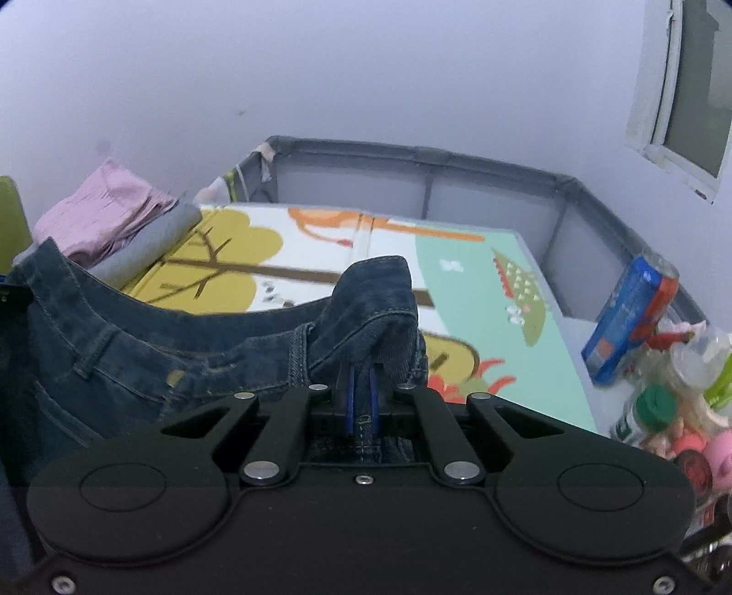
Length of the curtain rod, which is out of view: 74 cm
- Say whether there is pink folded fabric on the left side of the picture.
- Yes, there is pink folded fabric on the left.
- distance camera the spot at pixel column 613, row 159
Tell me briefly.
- 1.061 meters or so.
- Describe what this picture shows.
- A black gripper is in front of a pair of jeans, with a colorful cartoon-patterned mat, folded cloth and a cluttered group of small items in a room with pale walls.
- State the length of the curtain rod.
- The curtain rod is 74 cm long.
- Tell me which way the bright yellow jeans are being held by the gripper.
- The jeans are dark blue denim rather than bright yellow, and they are held up by the waistband.
